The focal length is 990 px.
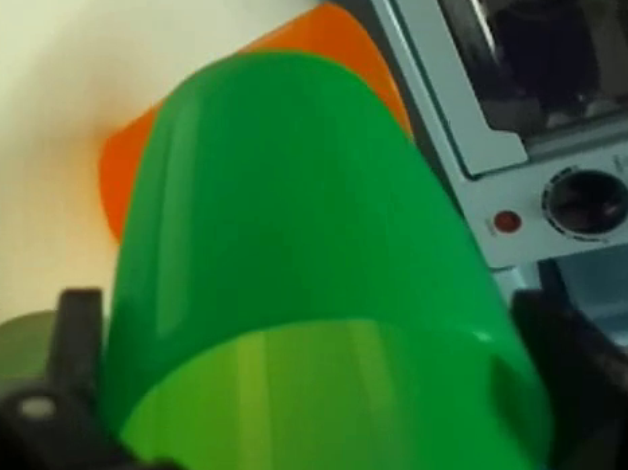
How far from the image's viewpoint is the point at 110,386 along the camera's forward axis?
0.460ft

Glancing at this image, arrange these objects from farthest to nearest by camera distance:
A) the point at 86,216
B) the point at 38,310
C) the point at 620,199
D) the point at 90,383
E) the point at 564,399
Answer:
1. the point at 620,199
2. the point at 86,216
3. the point at 38,310
4. the point at 564,399
5. the point at 90,383

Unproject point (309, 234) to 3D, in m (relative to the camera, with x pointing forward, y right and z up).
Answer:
(0.149, -0.001, 0.000)

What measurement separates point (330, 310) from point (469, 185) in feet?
1.33

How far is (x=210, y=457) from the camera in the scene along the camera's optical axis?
0.485ft

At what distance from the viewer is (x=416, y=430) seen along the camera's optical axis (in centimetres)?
15.3

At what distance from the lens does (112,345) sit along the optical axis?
147 millimetres

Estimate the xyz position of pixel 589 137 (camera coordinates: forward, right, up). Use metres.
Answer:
(0.509, 0.128, 0.047)

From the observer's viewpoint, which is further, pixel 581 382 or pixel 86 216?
pixel 86 216

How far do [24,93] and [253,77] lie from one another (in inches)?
4.10

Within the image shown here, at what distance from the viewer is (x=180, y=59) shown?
0.36 m

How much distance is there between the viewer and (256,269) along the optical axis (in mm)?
144

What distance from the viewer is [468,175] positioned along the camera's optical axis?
0.54m

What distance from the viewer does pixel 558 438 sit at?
0.15 metres

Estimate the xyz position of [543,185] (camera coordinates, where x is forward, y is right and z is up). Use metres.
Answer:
(0.523, 0.111, 0.025)

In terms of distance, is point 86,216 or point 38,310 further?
point 86,216

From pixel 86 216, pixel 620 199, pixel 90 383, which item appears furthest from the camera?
pixel 620 199

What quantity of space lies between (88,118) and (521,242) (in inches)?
11.99

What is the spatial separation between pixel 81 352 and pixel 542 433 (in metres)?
0.07

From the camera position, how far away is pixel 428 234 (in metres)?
0.16

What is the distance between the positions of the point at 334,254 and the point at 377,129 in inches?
1.63

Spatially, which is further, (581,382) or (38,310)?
(38,310)

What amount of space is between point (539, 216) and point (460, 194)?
0.130 ft
